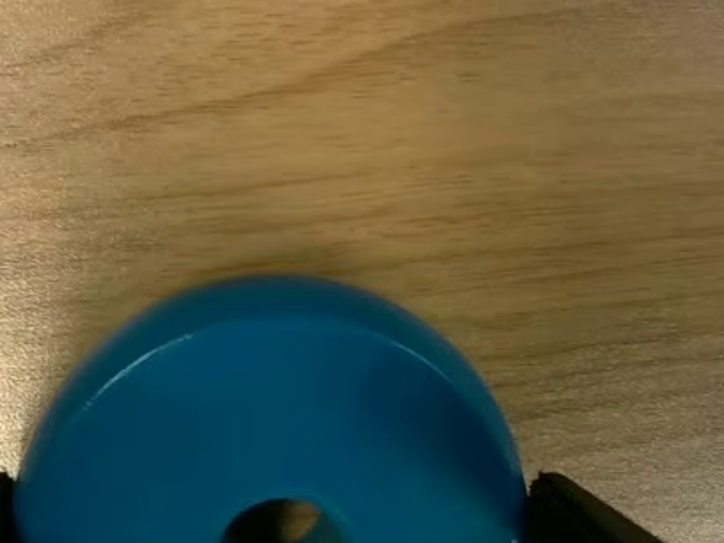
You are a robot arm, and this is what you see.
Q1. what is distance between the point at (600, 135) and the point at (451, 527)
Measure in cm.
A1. about 6.1 cm

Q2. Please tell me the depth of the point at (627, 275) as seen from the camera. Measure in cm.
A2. about 11.1 cm

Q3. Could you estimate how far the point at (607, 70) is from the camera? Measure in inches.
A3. about 4.2 in

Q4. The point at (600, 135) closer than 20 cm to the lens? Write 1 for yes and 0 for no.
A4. 1

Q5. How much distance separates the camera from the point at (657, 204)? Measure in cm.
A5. about 11.1 cm

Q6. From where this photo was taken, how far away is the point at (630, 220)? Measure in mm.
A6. about 110 mm

